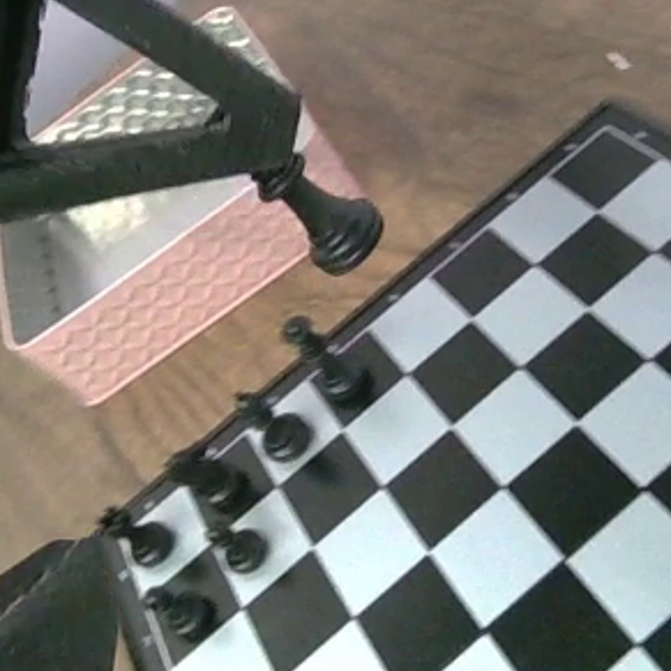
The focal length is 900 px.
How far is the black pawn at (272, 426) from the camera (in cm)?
33.5
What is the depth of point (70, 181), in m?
0.171
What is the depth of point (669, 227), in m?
0.323
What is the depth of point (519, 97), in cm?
42.9
